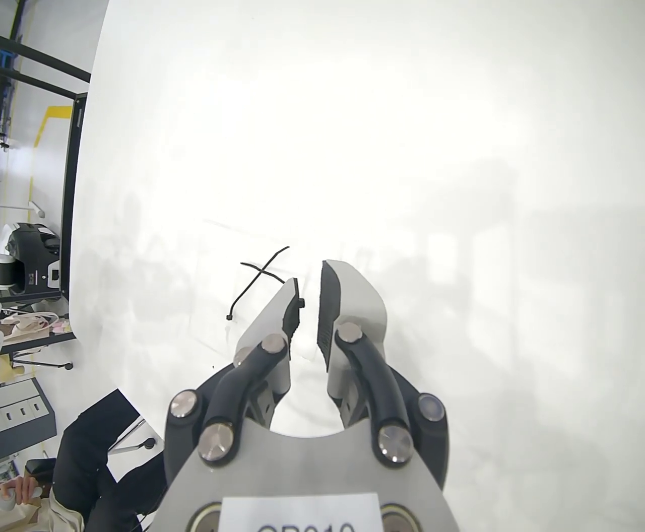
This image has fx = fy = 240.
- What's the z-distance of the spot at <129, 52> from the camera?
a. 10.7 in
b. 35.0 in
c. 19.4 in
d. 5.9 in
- a
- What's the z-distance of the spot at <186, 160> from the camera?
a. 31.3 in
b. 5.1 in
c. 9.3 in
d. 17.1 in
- c
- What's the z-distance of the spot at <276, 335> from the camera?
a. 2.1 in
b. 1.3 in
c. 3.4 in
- c
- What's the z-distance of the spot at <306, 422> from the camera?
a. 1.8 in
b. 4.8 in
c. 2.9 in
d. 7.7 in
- d
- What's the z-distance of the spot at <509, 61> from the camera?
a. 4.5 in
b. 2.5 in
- a
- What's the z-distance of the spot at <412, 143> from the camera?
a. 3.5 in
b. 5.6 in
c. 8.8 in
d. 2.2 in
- b
